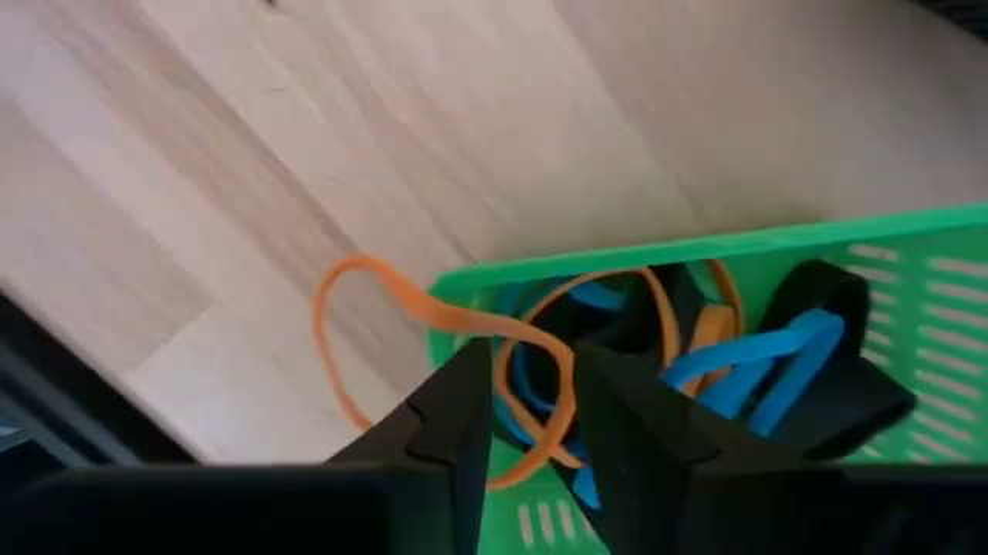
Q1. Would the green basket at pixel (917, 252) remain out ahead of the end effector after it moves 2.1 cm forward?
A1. yes

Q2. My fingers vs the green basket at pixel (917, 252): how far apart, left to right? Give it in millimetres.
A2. 116 mm right

